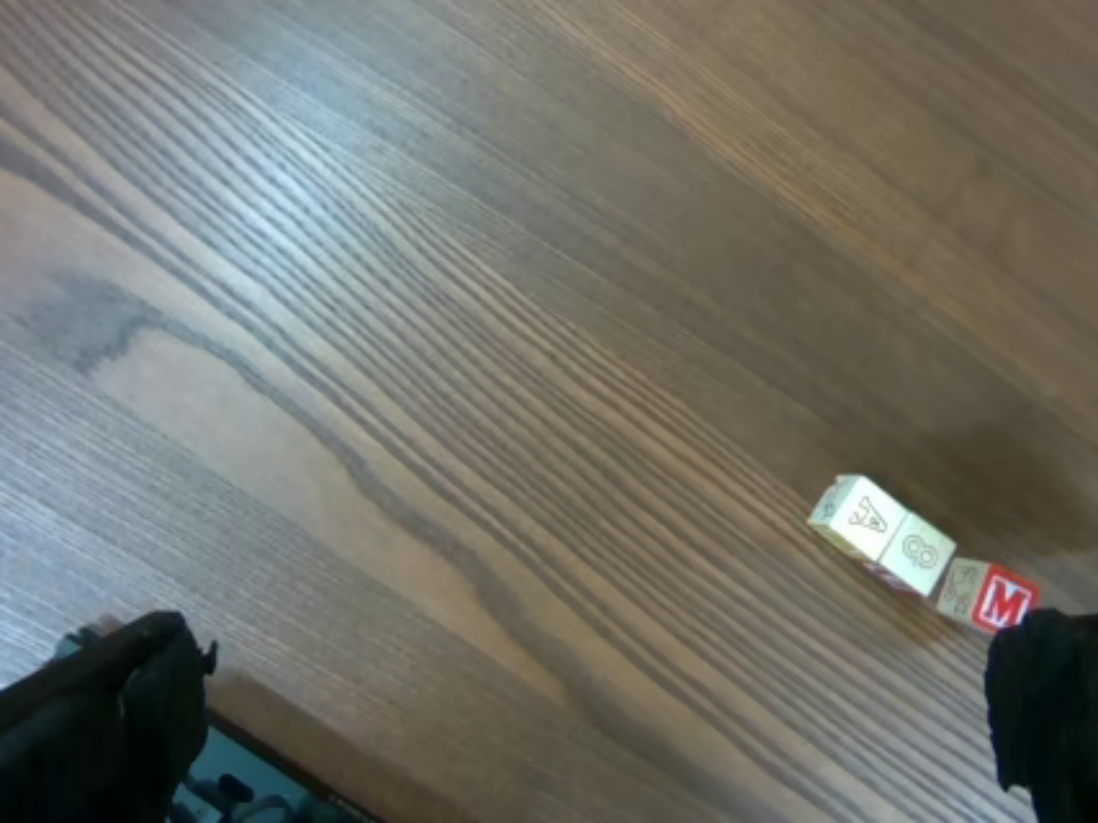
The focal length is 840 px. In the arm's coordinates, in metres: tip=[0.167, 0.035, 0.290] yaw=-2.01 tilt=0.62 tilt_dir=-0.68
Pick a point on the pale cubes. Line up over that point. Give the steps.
Pale cubes: pixel (852, 515)
Where the gripper would land: (493, 524)
Offset right in the image ≈ 0.166 m
Offset up in the image ≈ 0.006 m
Image right, in the arm's axes = (cos(yaw), sin(yaw)) = (cos(-2.01), sin(-2.01)) = (-0.425, -0.905)
Image up, in the arm's axes = (-sin(yaw), cos(yaw)) = (0.905, -0.425)
Move = offset right × image right + offset up × image up = 0.166 × (-0.425, -0.905) + 0.006 × (0.905, -0.425) = (-0.065, -0.153) m
New position = tip + move = (0.167, 0.035) + (-0.065, -0.153) = (0.102, -0.118) m
Distance to move = √((-0.065)² + (-0.153)²) = 0.166 m
Lined up before the move (within 0.02 m)? 0.166 ≥ 0.02, so no
